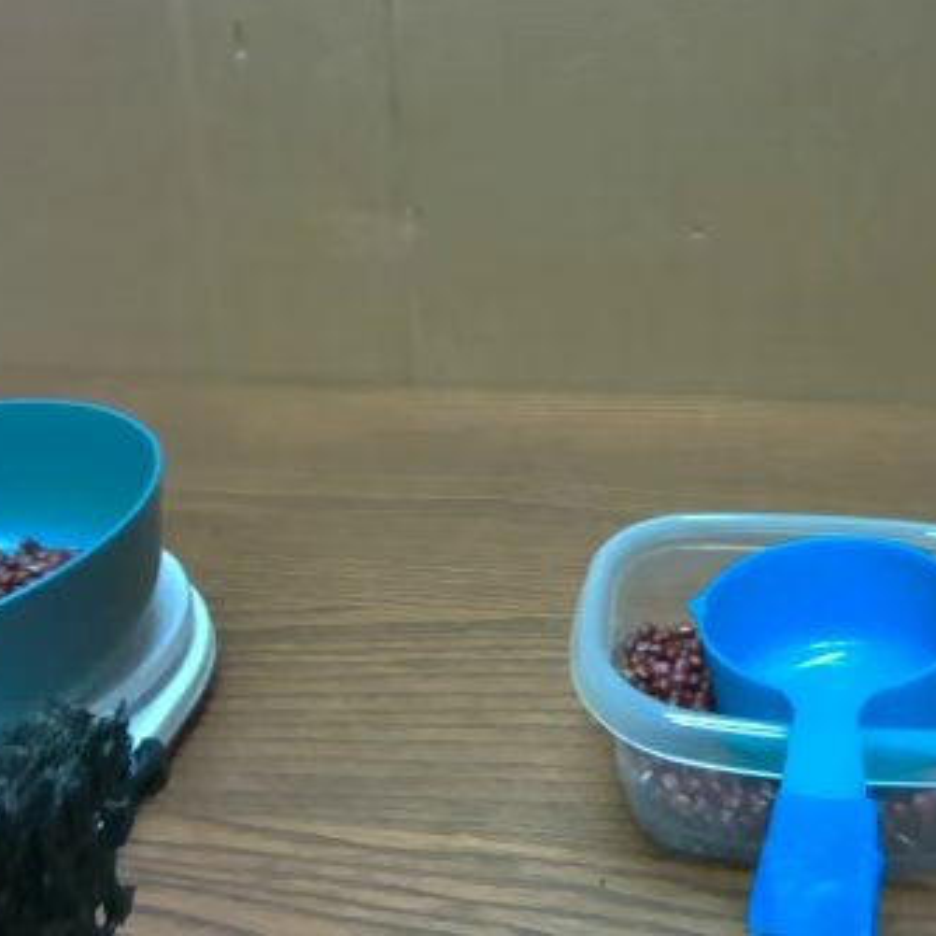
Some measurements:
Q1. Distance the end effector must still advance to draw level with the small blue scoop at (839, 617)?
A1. About 201 mm, forward only.

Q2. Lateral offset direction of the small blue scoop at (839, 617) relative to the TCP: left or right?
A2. Looks like right.

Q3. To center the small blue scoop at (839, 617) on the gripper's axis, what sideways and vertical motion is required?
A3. Go 94 mm right and 129 mm down.

